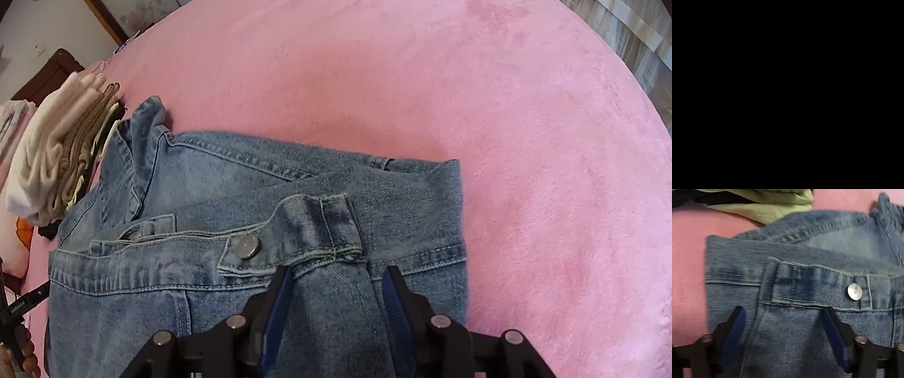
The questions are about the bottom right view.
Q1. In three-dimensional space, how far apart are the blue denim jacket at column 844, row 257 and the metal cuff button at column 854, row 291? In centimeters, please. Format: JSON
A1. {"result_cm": 4}

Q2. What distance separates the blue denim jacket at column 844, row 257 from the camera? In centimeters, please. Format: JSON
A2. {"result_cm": 15}

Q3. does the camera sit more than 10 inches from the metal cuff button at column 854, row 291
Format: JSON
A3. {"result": false}

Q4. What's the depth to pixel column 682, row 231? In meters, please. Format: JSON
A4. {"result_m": 0.13}

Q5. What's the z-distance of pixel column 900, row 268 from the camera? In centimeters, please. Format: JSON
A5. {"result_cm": 18}

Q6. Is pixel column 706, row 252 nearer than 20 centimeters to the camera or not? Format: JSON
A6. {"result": true}

